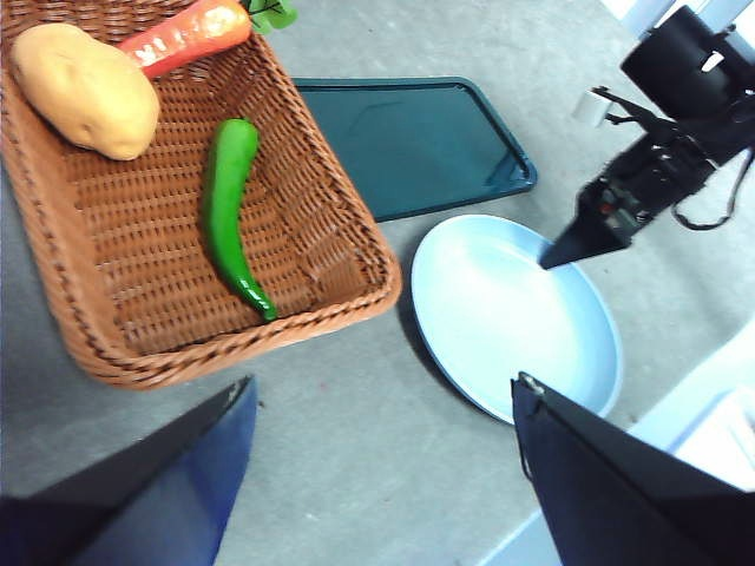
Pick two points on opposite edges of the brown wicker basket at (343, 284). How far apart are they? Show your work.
True size ≈ 20.0 cm
Edge pixels: (32, 244), (326, 144)
Apparent size = √((326 − 32)² + (244 − 144)²) = 311 px
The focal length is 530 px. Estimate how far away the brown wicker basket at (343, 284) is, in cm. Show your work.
Depth = focal length × true size / apparent size = 530 × 20.0 / 311 = 34.1 cm
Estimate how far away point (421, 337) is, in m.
0.41
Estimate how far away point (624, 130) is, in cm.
74.3
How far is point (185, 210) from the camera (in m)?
0.37
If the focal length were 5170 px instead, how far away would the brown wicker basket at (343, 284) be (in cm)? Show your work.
Depth = focal length × true size / apparent size = 5170 × 20.0 / 311 = 332.5 cm
